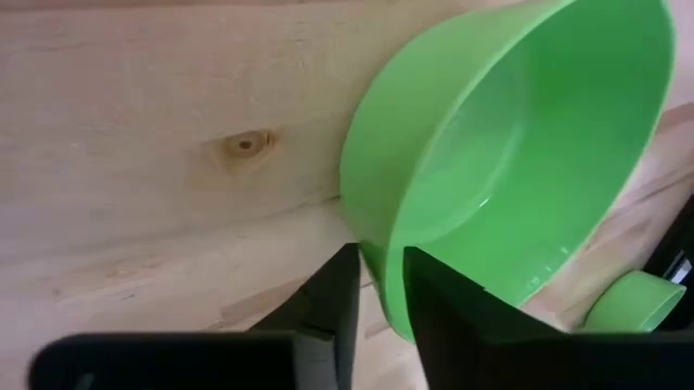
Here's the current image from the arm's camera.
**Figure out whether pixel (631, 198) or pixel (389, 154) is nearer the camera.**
pixel (389, 154)

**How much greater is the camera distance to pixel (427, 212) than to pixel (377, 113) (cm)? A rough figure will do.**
5cm

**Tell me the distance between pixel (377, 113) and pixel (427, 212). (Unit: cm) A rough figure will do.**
6cm

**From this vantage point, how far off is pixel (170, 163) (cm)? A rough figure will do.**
10cm

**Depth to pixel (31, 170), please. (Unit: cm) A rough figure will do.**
8cm

